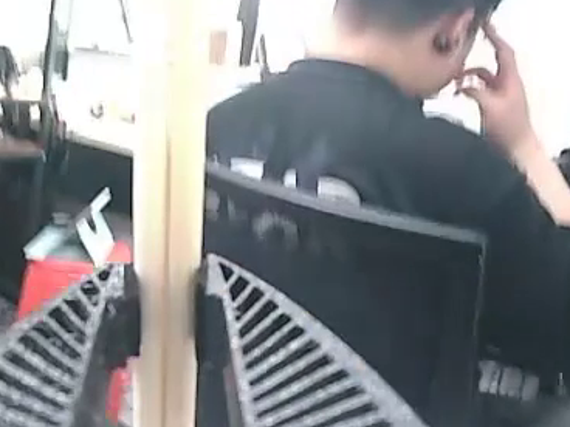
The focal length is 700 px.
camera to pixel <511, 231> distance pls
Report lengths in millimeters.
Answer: 741
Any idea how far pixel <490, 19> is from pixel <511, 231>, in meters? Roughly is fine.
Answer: 0.23
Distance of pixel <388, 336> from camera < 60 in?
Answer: Yes
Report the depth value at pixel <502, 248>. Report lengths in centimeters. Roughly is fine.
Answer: 75
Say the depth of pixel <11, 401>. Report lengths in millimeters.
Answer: 91
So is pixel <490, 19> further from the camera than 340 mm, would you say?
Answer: Yes
